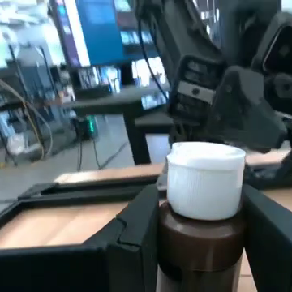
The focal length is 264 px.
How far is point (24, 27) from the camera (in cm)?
470.3
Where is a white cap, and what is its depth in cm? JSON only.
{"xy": [205, 182], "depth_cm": 8.3}
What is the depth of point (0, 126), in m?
4.252
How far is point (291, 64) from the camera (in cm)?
22.6
